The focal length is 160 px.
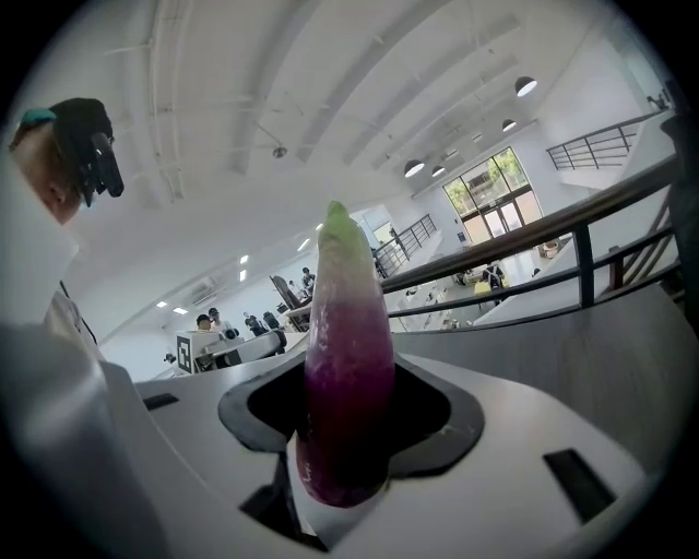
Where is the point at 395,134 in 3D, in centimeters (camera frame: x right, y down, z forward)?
(125.4, -385.7, 379.2)

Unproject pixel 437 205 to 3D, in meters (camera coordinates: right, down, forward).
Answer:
(3.502, -2.662, 6.024)

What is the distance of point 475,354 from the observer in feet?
1.450

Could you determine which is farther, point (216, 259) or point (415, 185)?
point (415, 185)

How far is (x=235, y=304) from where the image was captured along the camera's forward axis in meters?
5.562

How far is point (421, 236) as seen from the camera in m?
5.960

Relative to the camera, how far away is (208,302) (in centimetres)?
496.6

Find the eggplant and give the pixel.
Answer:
(346, 360)

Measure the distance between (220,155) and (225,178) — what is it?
1.550 feet

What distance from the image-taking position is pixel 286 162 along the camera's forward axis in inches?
117.78

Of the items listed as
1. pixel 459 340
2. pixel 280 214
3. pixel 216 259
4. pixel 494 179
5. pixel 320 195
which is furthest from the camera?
pixel 494 179

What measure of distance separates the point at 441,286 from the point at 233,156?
23.951 ft

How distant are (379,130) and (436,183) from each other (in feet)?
11.983

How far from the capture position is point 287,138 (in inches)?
98.02

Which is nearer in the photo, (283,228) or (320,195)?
(283,228)

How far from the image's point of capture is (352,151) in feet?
12.635

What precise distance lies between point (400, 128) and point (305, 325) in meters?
5.268

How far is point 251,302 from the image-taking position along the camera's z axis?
19.434 feet
